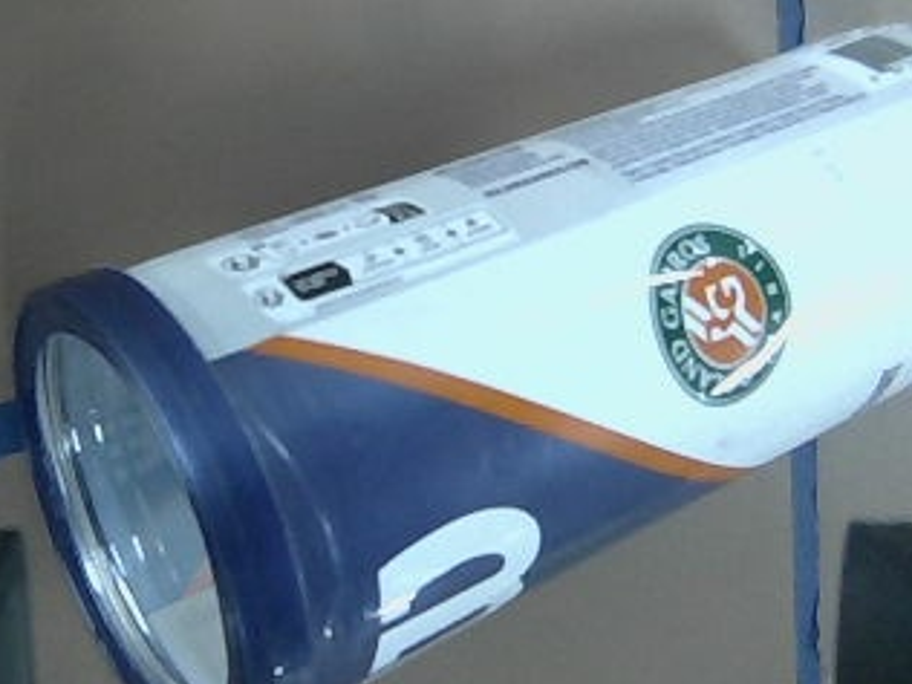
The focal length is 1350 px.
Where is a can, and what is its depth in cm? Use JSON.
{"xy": [327, 428], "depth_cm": 18.4}
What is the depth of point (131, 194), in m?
0.243
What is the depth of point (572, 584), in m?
0.319
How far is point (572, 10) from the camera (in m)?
0.292
